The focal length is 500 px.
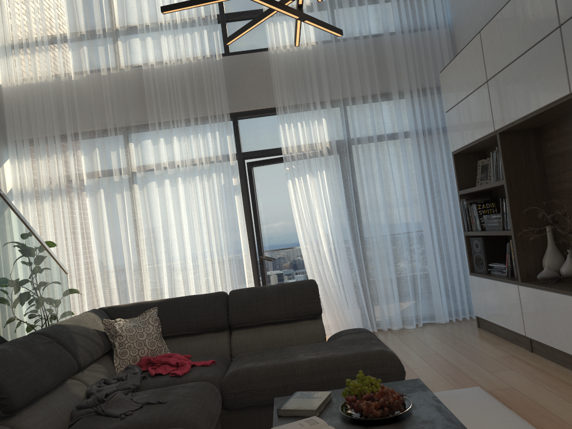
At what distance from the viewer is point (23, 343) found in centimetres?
242

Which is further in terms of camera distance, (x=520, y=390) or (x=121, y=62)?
(x=121, y=62)

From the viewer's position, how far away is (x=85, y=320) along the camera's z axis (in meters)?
3.15

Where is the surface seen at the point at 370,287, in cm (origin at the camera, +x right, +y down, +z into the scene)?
(88, 76, 518)

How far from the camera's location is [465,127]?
4.35 meters

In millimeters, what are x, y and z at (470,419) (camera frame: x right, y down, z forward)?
(977, 1087, 2622)

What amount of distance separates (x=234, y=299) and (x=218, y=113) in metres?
2.33

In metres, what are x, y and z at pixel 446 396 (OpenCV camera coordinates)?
(0.97, 1.10, 3.01)

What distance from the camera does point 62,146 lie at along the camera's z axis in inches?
203

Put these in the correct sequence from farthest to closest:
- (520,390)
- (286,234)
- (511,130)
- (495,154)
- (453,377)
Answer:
(286,234) → (495,154) → (511,130) → (453,377) → (520,390)

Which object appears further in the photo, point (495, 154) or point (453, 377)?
point (495, 154)

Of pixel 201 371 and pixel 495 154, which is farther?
pixel 495 154

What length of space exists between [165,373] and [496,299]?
2806 millimetres

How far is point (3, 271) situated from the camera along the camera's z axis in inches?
110

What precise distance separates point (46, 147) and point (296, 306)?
3327 millimetres

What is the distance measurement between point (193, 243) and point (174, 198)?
1.66 feet

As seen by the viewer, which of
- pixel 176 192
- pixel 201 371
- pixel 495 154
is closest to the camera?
pixel 201 371

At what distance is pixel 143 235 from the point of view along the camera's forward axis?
16.6 ft

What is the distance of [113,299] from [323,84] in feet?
10.2

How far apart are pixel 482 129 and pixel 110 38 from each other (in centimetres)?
379

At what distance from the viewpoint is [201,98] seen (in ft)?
17.2

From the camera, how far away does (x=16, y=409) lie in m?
2.02

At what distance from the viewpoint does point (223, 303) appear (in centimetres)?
347
